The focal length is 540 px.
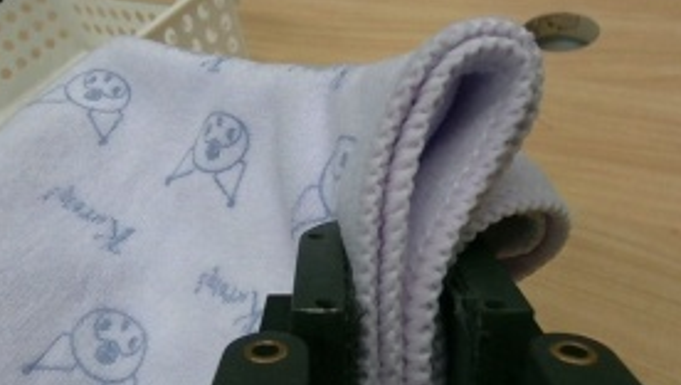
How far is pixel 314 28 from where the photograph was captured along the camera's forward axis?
1.407 feet

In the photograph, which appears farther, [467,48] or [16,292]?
[16,292]

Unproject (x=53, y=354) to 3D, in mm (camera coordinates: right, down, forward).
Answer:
(-58, 32, 105)

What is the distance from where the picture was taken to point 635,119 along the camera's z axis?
29.1 centimetres

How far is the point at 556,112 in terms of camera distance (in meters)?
0.307

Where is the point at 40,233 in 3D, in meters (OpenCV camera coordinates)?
(-0.071, 0.010, 0.126)

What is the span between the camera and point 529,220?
3.91 inches

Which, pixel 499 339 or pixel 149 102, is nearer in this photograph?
pixel 499 339

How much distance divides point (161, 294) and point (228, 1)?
0.262m

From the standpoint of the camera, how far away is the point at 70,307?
0.372 ft

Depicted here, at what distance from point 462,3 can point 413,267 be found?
1.221 feet

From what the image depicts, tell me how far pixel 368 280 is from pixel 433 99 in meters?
0.029

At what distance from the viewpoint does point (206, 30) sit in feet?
1.070

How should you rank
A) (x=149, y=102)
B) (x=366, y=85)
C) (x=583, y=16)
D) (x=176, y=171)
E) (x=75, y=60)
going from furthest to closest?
(x=75, y=60) > (x=583, y=16) > (x=149, y=102) > (x=176, y=171) > (x=366, y=85)

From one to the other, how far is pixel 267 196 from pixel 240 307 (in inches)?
1.19

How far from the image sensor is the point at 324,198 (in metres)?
0.118

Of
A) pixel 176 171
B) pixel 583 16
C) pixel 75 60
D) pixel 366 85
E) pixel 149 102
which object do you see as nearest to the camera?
pixel 366 85

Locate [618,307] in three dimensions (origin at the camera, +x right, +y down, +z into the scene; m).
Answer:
(0.113, 0.047, 0.215)

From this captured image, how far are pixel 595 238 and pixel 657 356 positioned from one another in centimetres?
6.0

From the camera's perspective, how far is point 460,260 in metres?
0.087

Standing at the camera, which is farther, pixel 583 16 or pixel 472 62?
pixel 583 16

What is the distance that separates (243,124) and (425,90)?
0.072m

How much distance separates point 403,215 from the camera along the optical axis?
84mm
